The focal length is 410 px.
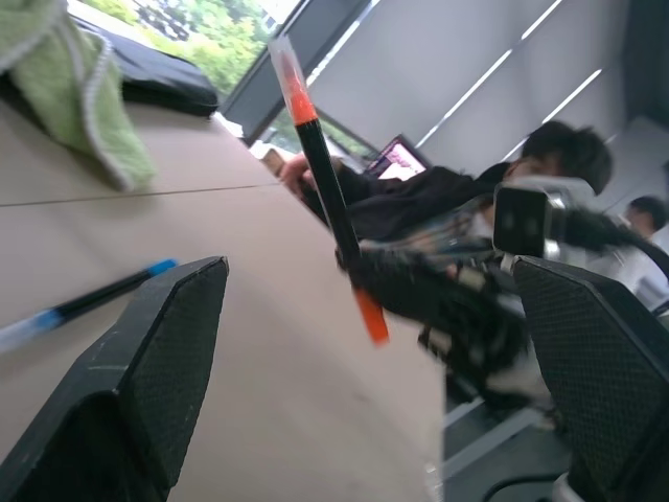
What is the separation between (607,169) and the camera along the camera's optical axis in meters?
0.889

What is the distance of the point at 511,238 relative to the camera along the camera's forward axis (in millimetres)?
209

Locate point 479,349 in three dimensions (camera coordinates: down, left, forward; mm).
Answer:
(49, -73, 209)

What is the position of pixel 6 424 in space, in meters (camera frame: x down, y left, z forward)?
(0.071, 0.136, 0.168)

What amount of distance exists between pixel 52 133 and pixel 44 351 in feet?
0.670

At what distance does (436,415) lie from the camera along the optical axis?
1.509ft

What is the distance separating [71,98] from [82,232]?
0.126 m

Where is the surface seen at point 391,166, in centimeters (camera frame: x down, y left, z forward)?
(-25.6, -16.7, 122.2)

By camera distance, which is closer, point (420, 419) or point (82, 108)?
point (82, 108)

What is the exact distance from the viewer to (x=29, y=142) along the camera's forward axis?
0.992ft

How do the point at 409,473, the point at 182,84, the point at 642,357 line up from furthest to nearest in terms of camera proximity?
the point at 182,84
the point at 409,473
the point at 642,357

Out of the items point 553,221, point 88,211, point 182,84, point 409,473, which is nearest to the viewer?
point 553,221

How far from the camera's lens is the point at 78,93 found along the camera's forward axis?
1.071ft

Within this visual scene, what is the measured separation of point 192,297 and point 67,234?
23.8cm

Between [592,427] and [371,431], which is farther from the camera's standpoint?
[371,431]

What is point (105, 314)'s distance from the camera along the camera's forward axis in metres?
0.241

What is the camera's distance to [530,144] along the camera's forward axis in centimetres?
90.0

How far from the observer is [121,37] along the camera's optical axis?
49.1 cm

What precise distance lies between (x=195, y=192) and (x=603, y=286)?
41.0 cm

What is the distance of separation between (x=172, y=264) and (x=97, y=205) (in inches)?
2.81

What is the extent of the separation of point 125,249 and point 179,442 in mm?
260

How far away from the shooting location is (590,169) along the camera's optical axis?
880 millimetres

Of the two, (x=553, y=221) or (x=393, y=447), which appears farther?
(x=393, y=447)
